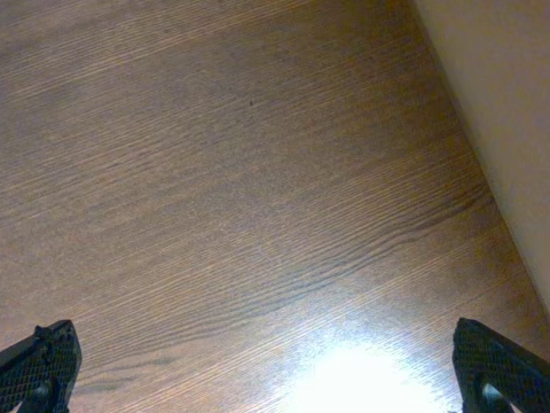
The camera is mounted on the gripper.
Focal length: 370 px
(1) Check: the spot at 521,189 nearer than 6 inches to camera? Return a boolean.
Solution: False
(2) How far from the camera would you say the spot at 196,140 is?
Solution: 14.0 inches
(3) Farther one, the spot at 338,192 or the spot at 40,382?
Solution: The spot at 338,192
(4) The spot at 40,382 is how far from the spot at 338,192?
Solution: 12.8 inches
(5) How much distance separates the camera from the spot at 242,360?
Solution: 13.6 inches
